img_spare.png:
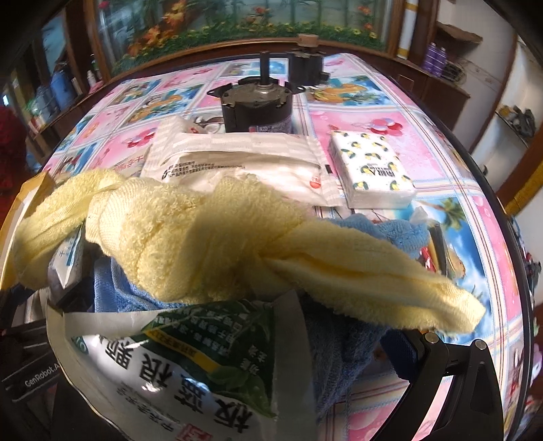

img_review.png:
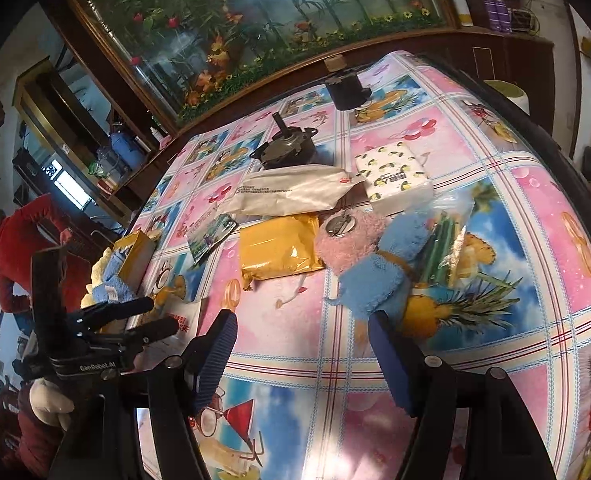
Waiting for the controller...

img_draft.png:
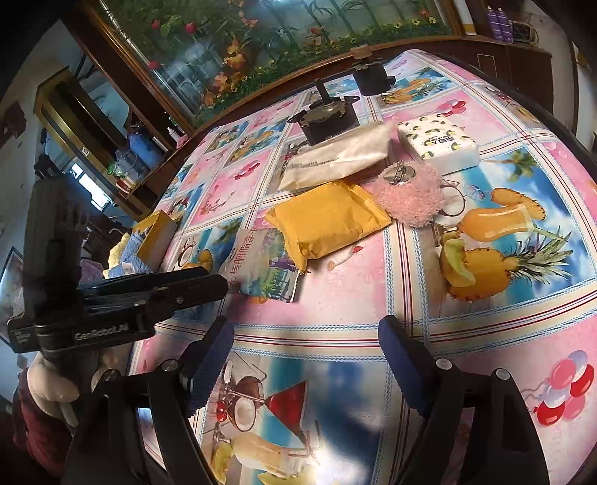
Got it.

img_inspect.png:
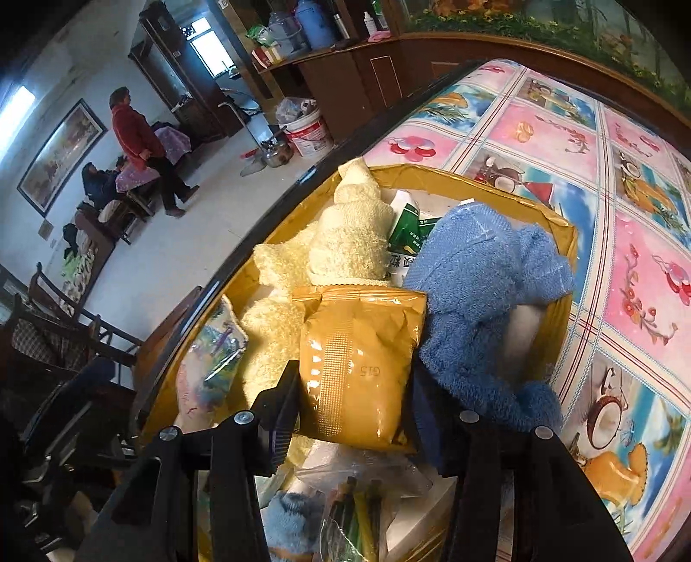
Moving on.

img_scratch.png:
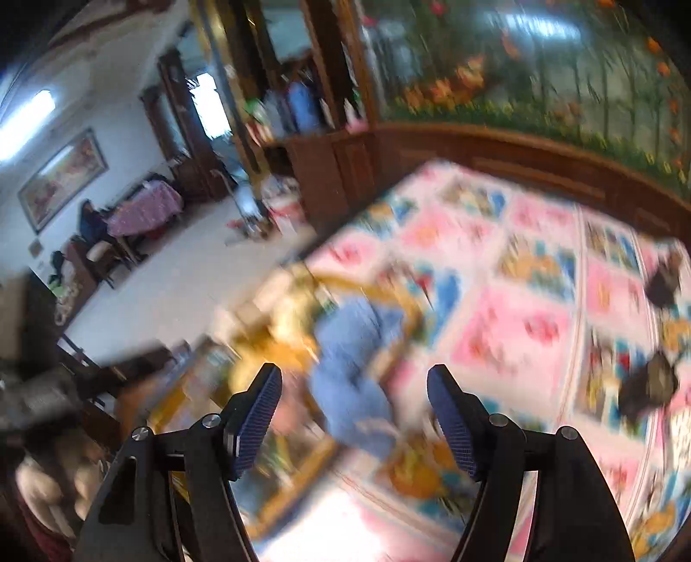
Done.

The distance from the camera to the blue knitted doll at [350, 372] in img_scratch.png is 9 in.
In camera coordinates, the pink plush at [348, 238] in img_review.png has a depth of 7 in.
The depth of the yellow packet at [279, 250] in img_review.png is 8 in.
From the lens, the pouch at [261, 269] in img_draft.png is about 7 in away.
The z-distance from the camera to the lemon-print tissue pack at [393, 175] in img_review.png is 7 in.
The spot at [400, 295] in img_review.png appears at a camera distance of 5 in.
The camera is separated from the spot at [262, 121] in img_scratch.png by 60 in.
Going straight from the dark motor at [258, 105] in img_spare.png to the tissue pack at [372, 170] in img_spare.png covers 4 in.
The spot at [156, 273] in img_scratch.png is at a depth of 90 in.
